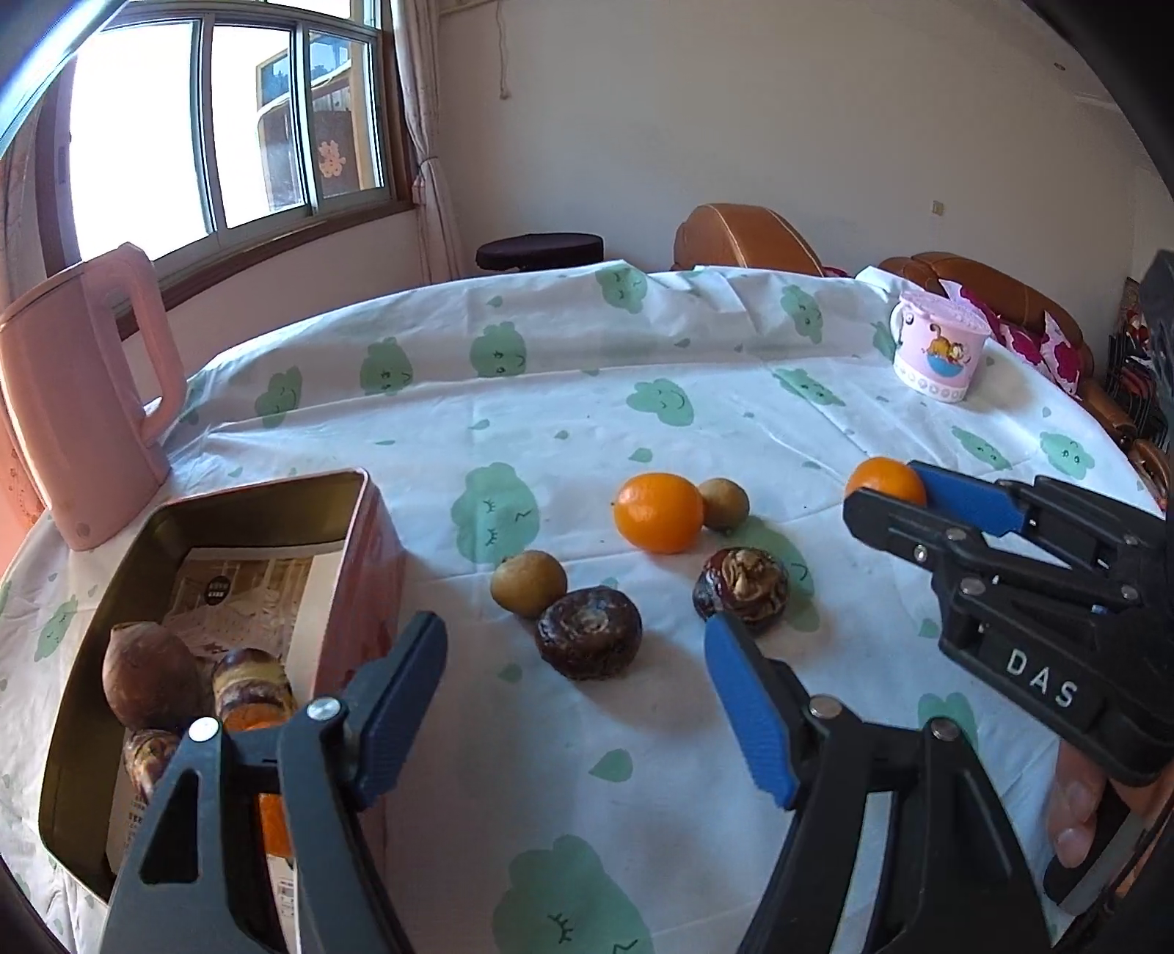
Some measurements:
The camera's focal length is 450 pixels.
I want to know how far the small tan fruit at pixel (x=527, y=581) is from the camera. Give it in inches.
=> I'd estimate 6.4 in.
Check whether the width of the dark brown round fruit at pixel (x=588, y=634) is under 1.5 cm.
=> no
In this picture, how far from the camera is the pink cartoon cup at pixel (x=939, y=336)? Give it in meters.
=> Roughly 0.279 m.
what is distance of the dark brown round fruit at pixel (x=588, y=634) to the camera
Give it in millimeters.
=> 143 mm.
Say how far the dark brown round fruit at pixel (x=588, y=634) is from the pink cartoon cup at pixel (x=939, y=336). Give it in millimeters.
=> The distance is about 396 mm.
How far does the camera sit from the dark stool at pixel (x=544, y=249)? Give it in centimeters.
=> 171.5 cm from the camera.
